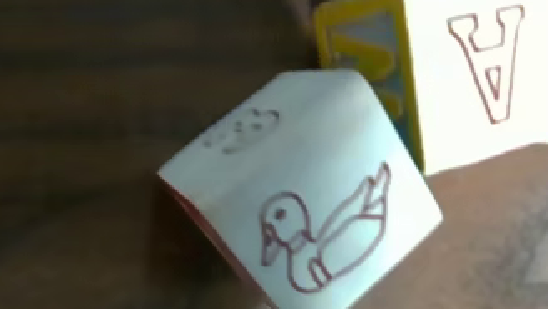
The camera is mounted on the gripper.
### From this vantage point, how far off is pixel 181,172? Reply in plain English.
87 millimeters.

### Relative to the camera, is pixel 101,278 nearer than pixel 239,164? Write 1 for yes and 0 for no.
0

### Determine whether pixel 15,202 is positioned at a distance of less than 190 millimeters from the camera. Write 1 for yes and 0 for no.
1

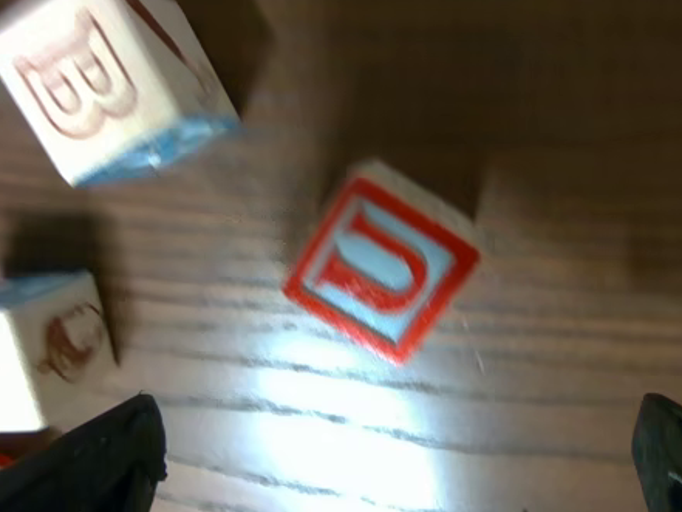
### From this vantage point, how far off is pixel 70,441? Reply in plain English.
77 millimeters.

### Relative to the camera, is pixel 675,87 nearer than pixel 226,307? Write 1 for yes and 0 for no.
1

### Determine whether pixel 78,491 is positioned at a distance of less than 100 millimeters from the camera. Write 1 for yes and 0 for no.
1

